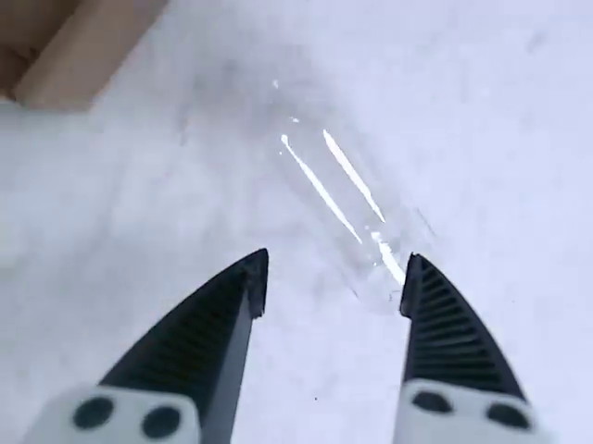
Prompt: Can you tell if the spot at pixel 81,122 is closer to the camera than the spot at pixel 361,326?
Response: Yes

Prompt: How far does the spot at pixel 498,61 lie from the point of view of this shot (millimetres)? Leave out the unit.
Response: 191

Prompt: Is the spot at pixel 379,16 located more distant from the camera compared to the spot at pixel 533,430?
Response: Yes

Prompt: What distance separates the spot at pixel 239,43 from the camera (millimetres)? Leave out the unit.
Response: 172

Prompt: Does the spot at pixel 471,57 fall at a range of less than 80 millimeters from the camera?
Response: No

